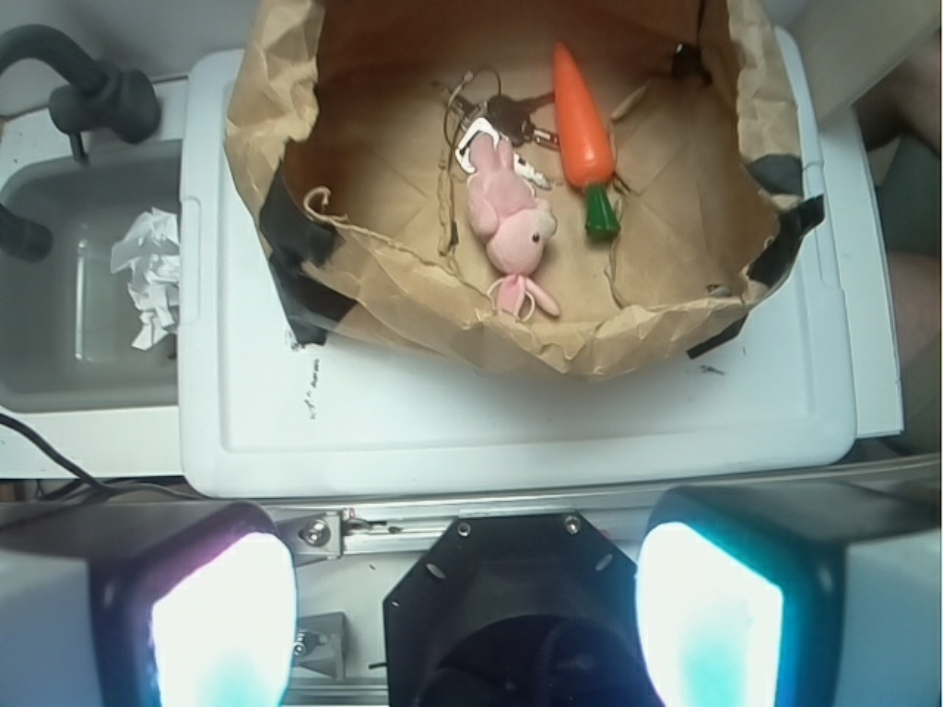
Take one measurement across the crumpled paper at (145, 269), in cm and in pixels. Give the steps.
Physical size ≈ 9.5 cm
Opposite edges: (145, 211), (145, 349)
Size in pixels = 349 - 211 = 138 px
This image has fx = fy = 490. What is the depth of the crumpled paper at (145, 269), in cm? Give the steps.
Distance = focal length · physical size / size in pixels = 490 · 9.5 / 138 = 33.7 cm
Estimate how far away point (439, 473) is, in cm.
28.1
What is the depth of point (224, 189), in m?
0.306
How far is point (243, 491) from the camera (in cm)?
28.6
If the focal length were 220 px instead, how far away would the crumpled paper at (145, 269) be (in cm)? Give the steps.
Distance = focal length · physical size / size in pixels = 220 · 9.5 / 138 = 15.1 cm
